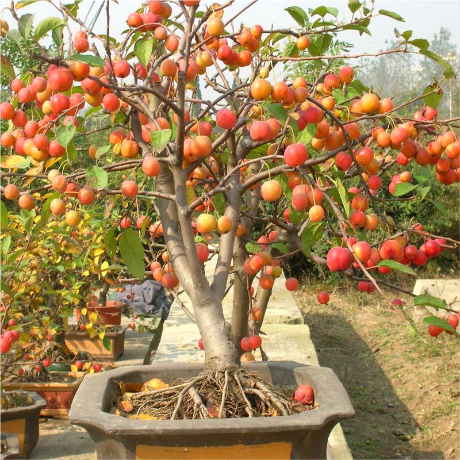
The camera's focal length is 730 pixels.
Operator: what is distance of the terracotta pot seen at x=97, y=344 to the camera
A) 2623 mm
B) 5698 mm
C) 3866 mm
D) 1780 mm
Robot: A
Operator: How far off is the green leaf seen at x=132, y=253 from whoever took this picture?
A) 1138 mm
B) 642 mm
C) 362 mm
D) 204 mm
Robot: A
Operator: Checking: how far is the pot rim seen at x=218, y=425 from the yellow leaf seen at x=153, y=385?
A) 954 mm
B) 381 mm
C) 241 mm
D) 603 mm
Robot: C
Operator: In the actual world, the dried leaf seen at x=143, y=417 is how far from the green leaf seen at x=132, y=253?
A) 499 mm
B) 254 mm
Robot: B
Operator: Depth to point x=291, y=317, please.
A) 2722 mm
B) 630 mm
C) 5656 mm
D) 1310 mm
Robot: A
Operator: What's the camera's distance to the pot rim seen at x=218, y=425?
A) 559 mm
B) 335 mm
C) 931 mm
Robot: C
